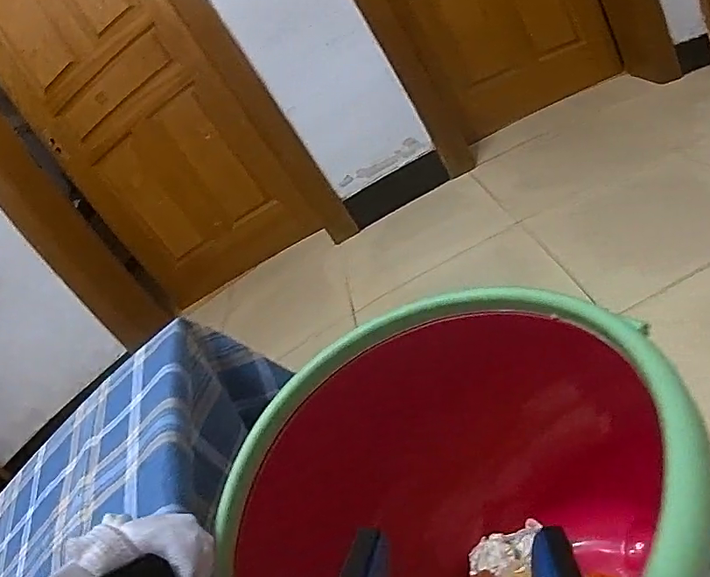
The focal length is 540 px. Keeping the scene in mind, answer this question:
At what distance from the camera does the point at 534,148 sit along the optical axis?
1675 millimetres

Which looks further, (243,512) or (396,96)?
(396,96)

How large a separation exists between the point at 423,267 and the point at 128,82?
1300 mm

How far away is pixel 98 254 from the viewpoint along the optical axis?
1.945 metres

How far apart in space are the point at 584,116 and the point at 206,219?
1437mm

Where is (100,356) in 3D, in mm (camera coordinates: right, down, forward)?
(-1025, 218, 1973)

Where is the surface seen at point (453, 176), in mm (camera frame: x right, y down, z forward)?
(322, -388, 1792)

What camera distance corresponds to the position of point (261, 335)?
1655 mm

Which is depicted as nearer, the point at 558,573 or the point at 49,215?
the point at 558,573

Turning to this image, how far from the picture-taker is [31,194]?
1.700 m

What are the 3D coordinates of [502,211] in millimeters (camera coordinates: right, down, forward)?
(399, -223, 1457)

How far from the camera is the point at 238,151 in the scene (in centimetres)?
190.5

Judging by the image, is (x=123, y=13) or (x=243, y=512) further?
(x=123, y=13)

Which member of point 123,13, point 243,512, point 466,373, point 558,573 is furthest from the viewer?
point 123,13

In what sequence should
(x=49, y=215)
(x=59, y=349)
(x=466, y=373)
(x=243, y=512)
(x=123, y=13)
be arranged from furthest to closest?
(x=59, y=349)
(x=49, y=215)
(x=123, y=13)
(x=466, y=373)
(x=243, y=512)

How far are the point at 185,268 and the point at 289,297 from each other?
2.140 feet

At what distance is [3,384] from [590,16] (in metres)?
2.774

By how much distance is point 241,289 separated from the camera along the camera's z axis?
2061 millimetres

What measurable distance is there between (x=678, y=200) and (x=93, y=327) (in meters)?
1.967

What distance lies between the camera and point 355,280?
157.9 cm

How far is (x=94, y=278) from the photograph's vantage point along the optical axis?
187.0 cm

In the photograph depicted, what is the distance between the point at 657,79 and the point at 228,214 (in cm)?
168.8

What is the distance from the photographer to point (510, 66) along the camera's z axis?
1856 millimetres
